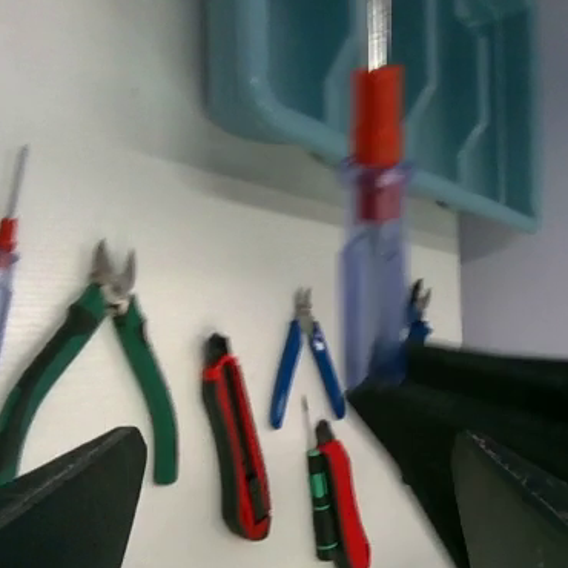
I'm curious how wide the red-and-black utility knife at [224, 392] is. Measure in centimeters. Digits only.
3.0
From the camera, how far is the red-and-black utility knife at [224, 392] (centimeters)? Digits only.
41.7
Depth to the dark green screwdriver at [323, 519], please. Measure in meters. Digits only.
0.518
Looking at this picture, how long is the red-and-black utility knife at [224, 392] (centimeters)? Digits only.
15.2
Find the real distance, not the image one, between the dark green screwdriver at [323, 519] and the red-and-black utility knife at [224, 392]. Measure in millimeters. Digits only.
166
